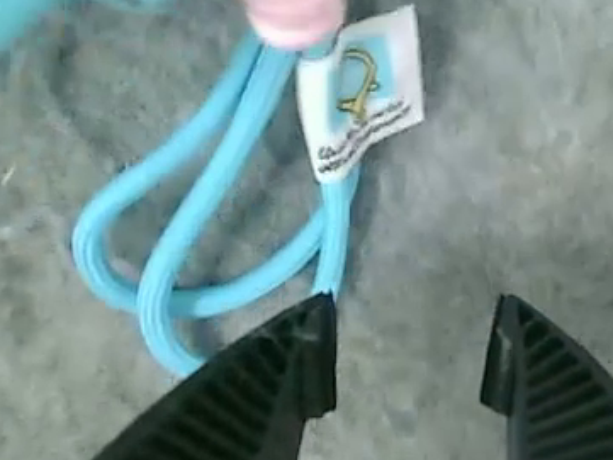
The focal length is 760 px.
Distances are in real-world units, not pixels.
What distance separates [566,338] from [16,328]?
117mm

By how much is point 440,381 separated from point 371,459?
0.023 metres

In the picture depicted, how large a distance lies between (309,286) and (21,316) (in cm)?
6.1

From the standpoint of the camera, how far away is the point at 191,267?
17.4 centimetres

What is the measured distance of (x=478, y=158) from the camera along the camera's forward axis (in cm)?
17.2

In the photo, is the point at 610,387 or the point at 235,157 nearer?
the point at 610,387

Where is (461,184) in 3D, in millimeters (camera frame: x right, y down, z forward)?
(35, -10, 173)

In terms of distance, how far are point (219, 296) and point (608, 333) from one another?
0.090 meters

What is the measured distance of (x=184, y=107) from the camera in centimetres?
17.2

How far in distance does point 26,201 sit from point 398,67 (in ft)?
0.277

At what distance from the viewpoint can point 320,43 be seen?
0.449 feet

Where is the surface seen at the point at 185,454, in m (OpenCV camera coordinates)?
(-0.014, 0.027, 0.097)

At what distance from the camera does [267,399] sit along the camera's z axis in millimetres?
109

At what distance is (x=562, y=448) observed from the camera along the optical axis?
0.094m

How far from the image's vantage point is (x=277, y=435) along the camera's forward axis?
0.105m

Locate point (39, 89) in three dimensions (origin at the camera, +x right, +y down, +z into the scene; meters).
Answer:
(-0.056, -0.030, 0.172)

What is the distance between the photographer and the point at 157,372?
0.174 m

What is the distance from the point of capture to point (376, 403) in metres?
0.175

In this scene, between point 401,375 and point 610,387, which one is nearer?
point 610,387

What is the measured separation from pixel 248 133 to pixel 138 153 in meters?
0.026
